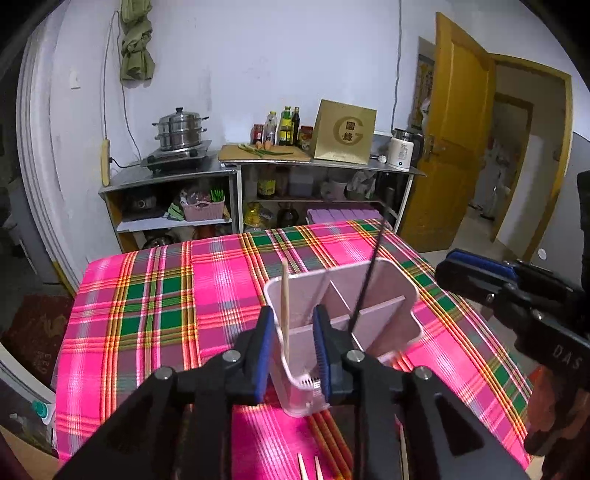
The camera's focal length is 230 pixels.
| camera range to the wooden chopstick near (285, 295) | 153 mm. |
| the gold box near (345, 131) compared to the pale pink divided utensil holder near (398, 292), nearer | The pale pink divided utensil holder. |
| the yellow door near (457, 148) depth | 1190 mm. |
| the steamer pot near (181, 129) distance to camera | 908 mm. |
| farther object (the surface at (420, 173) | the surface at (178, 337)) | The surface at (420, 173). |
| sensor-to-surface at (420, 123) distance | 1329 mm. |
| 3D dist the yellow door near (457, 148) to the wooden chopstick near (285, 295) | 1785 mm. |
